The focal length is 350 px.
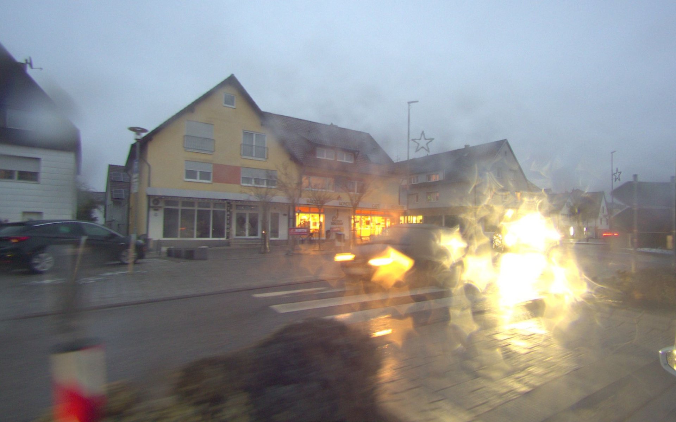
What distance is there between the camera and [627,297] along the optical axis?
20.5ft

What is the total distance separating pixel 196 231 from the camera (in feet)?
85.4

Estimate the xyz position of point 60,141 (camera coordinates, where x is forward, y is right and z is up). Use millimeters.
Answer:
(21855, -17653, 4393)

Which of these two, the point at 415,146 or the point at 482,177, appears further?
the point at 482,177

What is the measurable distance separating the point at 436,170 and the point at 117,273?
4488cm

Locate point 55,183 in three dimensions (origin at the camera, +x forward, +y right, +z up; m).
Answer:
(21.81, -17.96, 1.82)

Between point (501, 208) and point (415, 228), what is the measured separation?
133 ft

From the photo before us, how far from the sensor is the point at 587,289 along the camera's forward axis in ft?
21.9

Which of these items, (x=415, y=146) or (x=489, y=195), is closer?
(x=415, y=146)

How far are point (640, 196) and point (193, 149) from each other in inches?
989

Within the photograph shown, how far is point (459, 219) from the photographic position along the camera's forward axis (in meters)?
43.5

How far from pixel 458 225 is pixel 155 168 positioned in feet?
112

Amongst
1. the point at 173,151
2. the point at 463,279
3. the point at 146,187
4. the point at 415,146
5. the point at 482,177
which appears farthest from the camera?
the point at 482,177

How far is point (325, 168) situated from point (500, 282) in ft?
80.1

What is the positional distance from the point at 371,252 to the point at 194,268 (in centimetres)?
497

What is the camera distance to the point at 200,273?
8779 millimetres

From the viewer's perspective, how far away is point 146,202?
76.9ft

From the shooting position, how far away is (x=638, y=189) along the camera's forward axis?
662 centimetres

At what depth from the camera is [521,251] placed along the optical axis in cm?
1826

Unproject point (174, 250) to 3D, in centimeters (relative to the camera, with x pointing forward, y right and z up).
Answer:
(1757, -845, -179)

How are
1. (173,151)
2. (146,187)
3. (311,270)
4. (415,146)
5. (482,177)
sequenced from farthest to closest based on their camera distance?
(482,177) → (173,151) → (146,187) → (415,146) → (311,270)

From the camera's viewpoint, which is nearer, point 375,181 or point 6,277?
point 6,277

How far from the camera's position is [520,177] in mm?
47912
